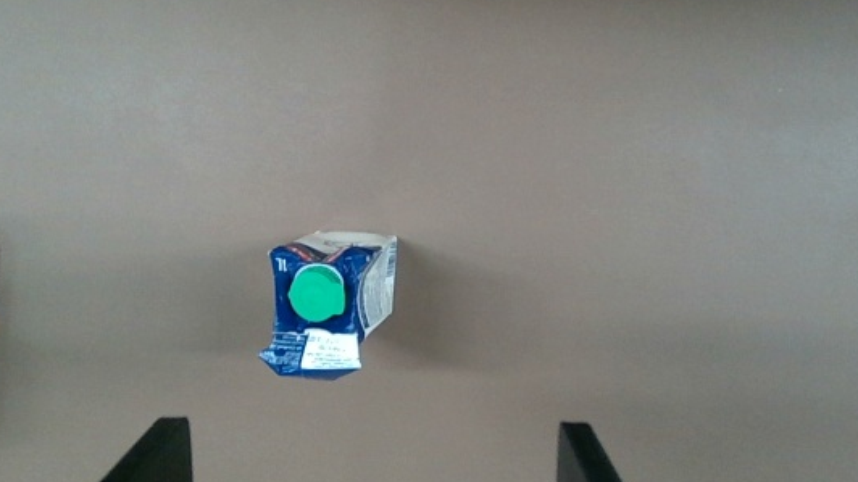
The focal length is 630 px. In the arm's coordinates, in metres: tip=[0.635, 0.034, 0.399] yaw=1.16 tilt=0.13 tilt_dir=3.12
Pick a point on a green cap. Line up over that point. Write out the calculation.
Green cap: at (318, 287)
Spot straight below the gripper: (428, 278)
Gap right in the picture ≈ -0.058 m
Gap up in the picture ≈ 0.016 m
Picture right, in the arm's axes = (cos(yaw), sin(yaw)) = (cos(1.16), sin(1.16)) = (0.399, 0.917)
Picture up, in the arm's axes = (-sin(yaw), cos(yaw)) = (-0.917, 0.399)
Move = gap right × picture right + gap up × picture up = -0.058 × (0.399, 0.917) + 0.016 × (-0.917, 0.399) = (-0.038, -0.047) m
Target = tip + move = (0.635, 0.034) + (-0.038, -0.047) = (0.597, -0.013) m
Distance to move = √((-0.038)² + (-0.047)²) = 0.060 m
Lined up before moving (within 0.02 m)? 0.060 ≥ 0.02, so no
